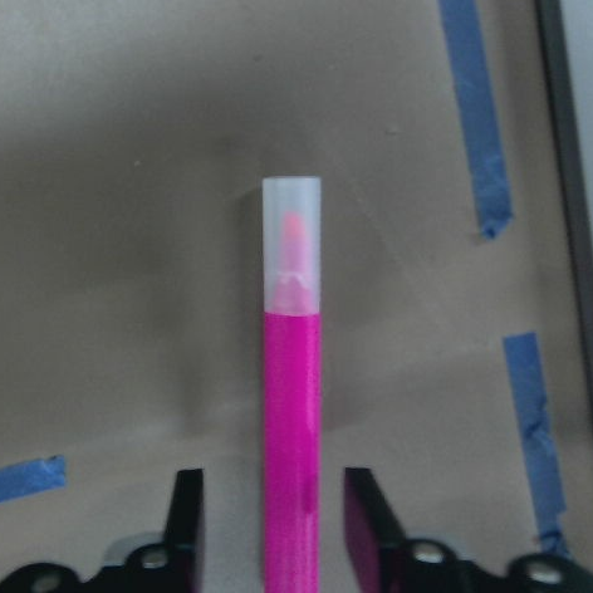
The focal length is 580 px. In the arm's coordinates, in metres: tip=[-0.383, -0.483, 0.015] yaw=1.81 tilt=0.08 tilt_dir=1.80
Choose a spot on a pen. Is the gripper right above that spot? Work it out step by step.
Pen: pixel (290, 196)
Going straight down, the gripper lands at: (269, 488)
Offset right in the picture ≈ 0.007 m
Offset up in the picture ≈ 0.083 m
Picture right, in the arm's axes = (cos(yaw), sin(yaw)) = (cos(1.81), sin(1.81)) = (-0.237, 0.972)
Picture up, in the arm's axes = (-sin(yaw), cos(yaw)) = (-0.972, -0.237)
Move = offset right × picture right + offset up × picture up = 0.007 × (-0.237, 0.972) + 0.083 × (-0.972, -0.237) = (-0.082, -0.013) m
New position = tip + move = (-0.383, -0.483) + (-0.082, -0.013) = (-0.465, -0.496) m
Distance to move = √((-0.082)² + (-0.013)²) = 0.083 m
Lined up (within 0.02 m)? 0.083 ≥ 0.02, so no
